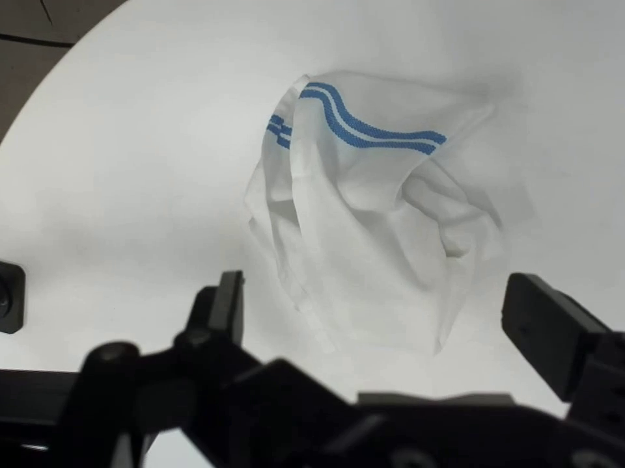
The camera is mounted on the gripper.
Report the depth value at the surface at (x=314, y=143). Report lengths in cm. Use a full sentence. The photo places the surface at (x=314, y=143) at a depth of 38.0 cm.
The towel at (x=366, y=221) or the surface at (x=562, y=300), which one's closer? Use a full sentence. In the comparison between the surface at (x=562, y=300) and the towel at (x=366, y=221), the closer to the camera is the surface at (x=562, y=300).
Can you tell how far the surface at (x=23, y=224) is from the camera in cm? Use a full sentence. The surface at (x=23, y=224) appears at a camera distance of 47.0 cm.
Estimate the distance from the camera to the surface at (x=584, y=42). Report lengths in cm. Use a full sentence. In this image, the depth of the surface at (x=584, y=42) is roughly 38.9 cm.
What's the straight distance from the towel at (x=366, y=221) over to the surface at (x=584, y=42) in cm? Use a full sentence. Measured point to point, the towel at (x=366, y=221) and the surface at (x=584, y=42) are 21.9 cm apart.
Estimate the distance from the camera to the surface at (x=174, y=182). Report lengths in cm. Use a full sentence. From the lens, the surface at (x=174, y=182) is about 44.6 cm away.
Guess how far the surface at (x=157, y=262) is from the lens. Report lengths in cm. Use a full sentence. The estimated depth of the surface at (x=157, y=262) from the camera is 46.6 cm.
